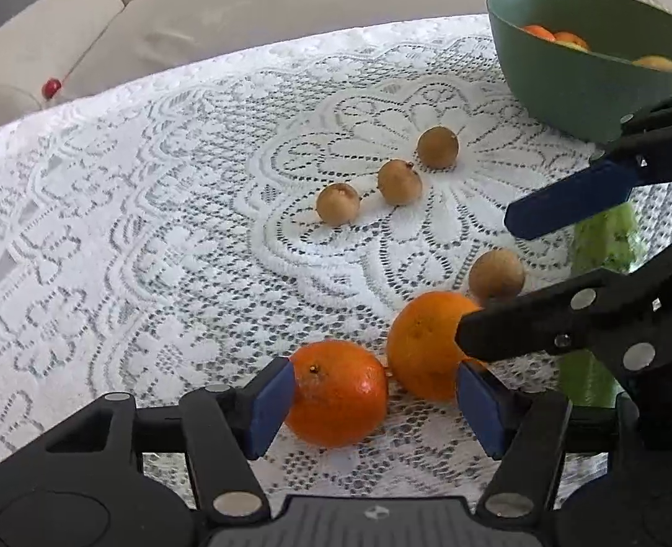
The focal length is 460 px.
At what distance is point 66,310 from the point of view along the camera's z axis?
0.260 m

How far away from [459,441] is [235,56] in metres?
0.470

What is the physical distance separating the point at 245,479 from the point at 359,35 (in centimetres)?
50.3

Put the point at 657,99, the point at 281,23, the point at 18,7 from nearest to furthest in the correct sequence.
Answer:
1. the point at 657,99
2. the point at 281,23
3. the point at 18,7

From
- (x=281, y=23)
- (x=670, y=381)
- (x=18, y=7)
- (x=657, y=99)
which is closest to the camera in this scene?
(x=670, y=381)

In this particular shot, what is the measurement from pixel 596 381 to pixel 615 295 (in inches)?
3.06

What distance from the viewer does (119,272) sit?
274 millimetres

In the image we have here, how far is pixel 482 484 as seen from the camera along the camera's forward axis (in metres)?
0.165

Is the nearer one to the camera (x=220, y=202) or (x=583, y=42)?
(x=220, y=202)

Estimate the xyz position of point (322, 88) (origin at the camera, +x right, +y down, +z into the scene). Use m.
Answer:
(-0.015, -0.166, 0.394)

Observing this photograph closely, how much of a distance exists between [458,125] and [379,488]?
26.2 cm

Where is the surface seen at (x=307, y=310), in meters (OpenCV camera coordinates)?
(-0.015, 0.019, 0.236)

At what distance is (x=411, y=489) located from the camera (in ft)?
0.556

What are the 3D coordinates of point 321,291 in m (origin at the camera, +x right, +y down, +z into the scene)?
(-0.008, 0.009, 0.240)

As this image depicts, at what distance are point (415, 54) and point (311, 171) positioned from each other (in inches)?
8.16

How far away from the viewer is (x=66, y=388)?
222mm

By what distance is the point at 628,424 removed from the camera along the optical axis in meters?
0.079

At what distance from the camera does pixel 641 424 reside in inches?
3.07

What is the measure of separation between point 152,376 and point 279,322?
0.239ft

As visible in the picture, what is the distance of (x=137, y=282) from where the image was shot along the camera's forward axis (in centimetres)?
26.6

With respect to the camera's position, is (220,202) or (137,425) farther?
(220,202)

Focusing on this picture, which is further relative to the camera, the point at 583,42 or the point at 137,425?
the point at 583,42

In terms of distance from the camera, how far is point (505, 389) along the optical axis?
4.50 inches
